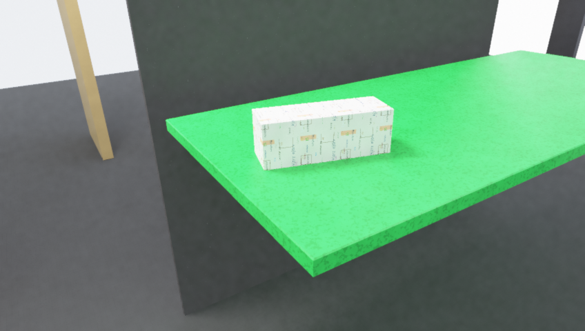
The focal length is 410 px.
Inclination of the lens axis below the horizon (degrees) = 26
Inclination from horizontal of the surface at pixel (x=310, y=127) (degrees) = 90
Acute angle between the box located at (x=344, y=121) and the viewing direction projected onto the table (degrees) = 75
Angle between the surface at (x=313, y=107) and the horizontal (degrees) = 0
